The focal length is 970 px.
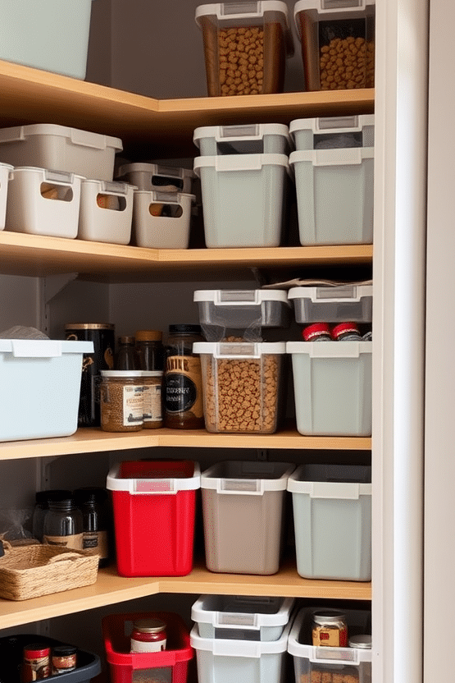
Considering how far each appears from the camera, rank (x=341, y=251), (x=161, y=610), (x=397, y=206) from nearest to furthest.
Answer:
1. (x=397, y=206)
2. (x=341, y=251)
3. (x=161, y=610)

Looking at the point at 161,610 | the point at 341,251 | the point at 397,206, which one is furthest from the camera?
the point at 161,610

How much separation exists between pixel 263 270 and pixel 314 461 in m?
0.56

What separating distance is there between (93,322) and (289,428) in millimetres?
712

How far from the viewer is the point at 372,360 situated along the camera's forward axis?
206 centimetres

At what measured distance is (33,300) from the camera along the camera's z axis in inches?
108

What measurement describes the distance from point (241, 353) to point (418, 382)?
41 cm

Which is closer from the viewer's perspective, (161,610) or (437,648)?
(437,648)

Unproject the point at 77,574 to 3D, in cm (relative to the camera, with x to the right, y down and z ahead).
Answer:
(-35, 53, 221)

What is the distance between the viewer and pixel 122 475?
2507mm

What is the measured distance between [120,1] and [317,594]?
73.4 inches

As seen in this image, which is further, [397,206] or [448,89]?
[448,89]

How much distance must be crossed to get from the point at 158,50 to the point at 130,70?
4.0 inches

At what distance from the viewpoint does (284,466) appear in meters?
2.61

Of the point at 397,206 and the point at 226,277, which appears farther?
the point at 226,277

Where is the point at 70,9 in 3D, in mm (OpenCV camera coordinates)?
(-344, -726, 2205)

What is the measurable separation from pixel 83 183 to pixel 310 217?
1.73ft

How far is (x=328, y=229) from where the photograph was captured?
2.29 metres

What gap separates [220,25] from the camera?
2396 mm

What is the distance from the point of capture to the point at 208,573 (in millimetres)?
2359

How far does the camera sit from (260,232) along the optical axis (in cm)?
233

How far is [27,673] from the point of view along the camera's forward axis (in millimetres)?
2111

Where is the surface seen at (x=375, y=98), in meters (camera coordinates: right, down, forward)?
(0.30, -0.49, 2.03)
